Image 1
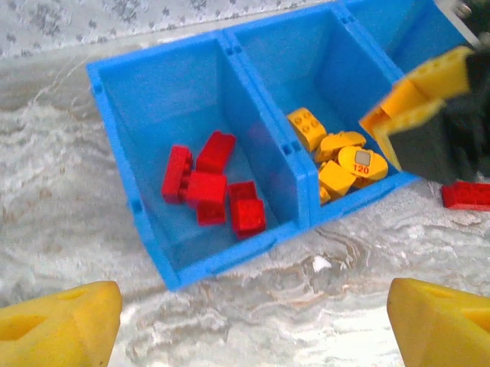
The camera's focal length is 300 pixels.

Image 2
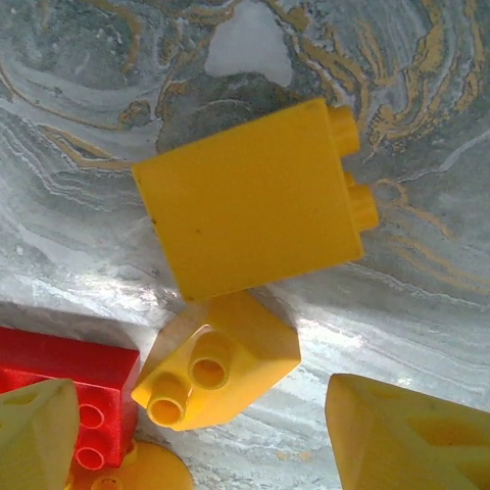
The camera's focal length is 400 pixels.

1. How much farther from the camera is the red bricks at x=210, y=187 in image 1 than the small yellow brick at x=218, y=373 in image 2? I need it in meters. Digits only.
0.23
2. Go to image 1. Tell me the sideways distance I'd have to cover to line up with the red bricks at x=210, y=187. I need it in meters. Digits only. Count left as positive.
0.04
